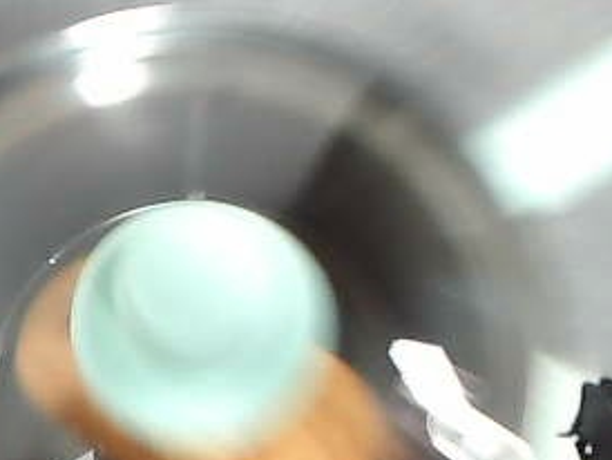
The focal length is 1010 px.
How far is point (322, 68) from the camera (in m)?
0.238
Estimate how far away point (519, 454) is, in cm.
20.9
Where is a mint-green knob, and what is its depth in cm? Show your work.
Location: (202, 315)
Edge pixels: (86, 264), (309, 386)
Span in pixels = √((309 − 86)² + (386 − 264)²) = 254 px
Actual span ≈ 4.8 cm
Distance from the camera = focal length × actual span / span in pixels = 1010 × 4.8 / 254 = 19.1 cm
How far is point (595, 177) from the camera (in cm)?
39.3
